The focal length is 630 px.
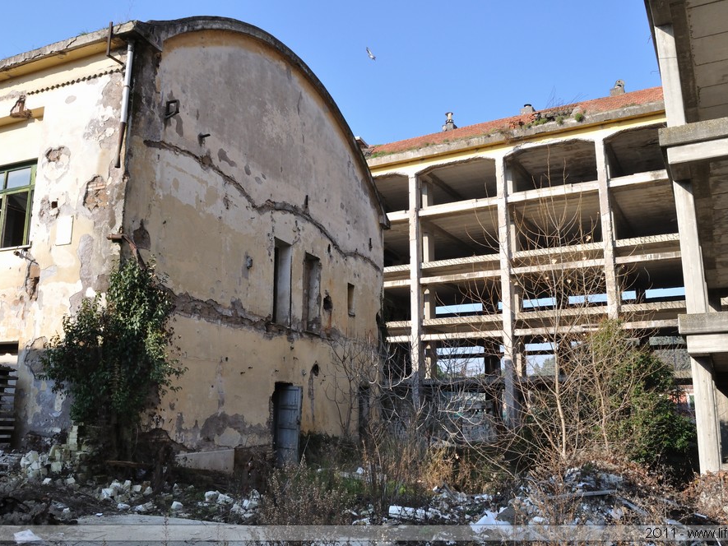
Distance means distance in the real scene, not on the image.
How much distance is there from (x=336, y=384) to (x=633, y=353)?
7.16m

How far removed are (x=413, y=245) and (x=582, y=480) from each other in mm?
21831

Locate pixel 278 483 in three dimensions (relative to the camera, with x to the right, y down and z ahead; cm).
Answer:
(-100, 245, 734)

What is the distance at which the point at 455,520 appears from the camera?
289 inches

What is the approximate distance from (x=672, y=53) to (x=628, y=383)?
7.45 meters

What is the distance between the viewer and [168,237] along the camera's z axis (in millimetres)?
10468

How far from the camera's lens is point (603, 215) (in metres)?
25.4

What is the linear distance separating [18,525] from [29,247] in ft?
17.4

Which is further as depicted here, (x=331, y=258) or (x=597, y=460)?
(x=331, y=258)

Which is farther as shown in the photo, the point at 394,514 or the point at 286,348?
the point at 286,348

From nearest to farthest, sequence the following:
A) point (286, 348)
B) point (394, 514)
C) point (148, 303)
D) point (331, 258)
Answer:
point (394, 514) < point (148, 303) < point (286, 348) < point (331, 258)

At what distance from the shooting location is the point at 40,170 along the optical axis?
34.7 feet

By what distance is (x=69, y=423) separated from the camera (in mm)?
9174

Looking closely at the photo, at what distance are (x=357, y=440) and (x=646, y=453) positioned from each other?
6880 mm

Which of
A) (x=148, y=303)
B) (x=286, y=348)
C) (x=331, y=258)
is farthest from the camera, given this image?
(x=331, y=258)

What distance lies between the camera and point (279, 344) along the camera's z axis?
13.4 meters

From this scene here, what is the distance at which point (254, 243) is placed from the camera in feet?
42.5

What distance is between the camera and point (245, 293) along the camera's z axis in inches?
488

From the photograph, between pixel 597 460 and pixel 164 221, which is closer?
pixel 597 460

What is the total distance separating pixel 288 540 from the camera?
5742mm

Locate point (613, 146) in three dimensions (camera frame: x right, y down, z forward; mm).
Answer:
(10639, -5392, 27041)

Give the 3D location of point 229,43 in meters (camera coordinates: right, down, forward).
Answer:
(-2.74, -4.68, 12.83)

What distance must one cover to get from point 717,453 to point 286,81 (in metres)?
11.7
